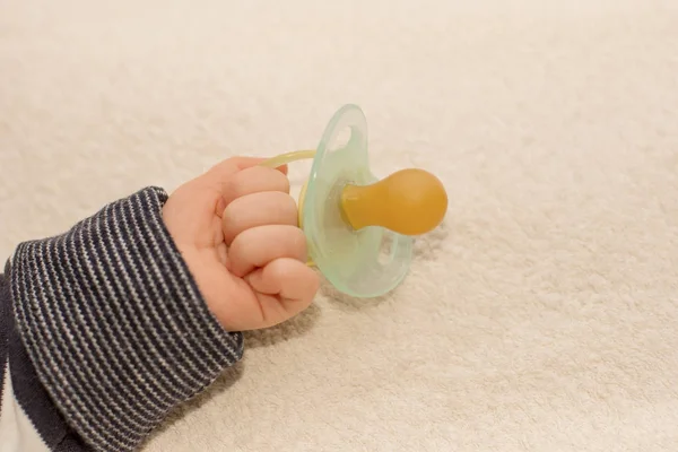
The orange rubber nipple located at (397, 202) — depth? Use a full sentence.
The depth of the orange rubber nipple located at (397, 202) is 26.1 centimetres.
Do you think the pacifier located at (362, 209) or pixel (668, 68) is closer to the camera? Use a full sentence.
Of pixel (668, 68) and the pacifier located at (362, 209), the one nearer the lens is the pacifier located at (362, 209).
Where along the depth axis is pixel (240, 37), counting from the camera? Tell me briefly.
The z-distance from the camera to pixel (240, 37) is 34.1 centimetres.
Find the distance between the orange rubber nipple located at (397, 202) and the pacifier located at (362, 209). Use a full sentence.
A string stretched from the orange rubber nipple located at (397, 202) to the pacifier located at (362, 209) would measure 1.2 centimetres.
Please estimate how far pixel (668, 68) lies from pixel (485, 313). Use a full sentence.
In the real scene, pixel (668, 68) and pixel (485, 313) are separated by 8.8 centimetres, point to point.
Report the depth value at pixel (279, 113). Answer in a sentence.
The distance from the camera to pixel (279, 113) comes out to 32.8 centimetres.
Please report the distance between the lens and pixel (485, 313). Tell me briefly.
Along the camera's viewing axis, pixel (485, 313) is 30.1 centimetres out.
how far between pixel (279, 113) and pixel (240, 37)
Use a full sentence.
A string stretched from pixel (279, 113) to pixel (240, 37) would measure 3.0 centimetres.
